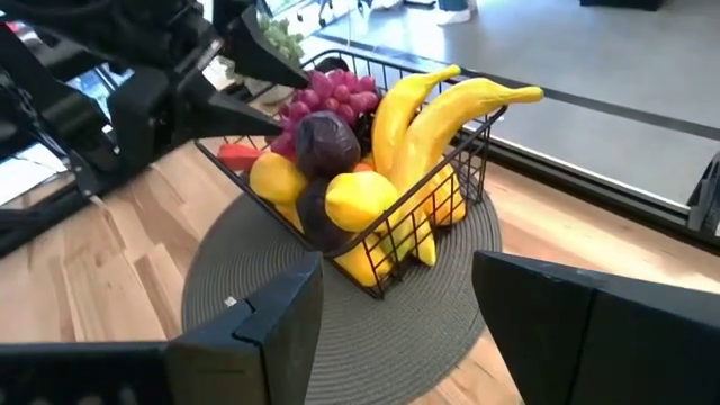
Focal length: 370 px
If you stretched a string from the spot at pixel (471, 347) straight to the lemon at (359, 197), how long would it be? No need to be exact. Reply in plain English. Around 17 centimetres.
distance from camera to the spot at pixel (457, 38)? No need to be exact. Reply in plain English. Roughly 256 centimetres from the viewpoint.
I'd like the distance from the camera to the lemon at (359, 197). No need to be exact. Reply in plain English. It's roughly 27 centimetres from the lens.
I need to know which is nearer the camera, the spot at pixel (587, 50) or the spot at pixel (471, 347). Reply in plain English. The spot at pixel (471, 347), it seems.
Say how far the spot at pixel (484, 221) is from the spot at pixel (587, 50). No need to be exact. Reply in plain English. They're about 221 centimetres apart.
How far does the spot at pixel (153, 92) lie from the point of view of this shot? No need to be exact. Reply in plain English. The depth is 27 centimetres.
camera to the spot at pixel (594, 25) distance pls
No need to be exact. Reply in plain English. Somewhere near 223 centimetres.
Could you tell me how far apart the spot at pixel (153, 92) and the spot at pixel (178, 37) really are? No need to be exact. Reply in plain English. Roughly 6 centimetres.
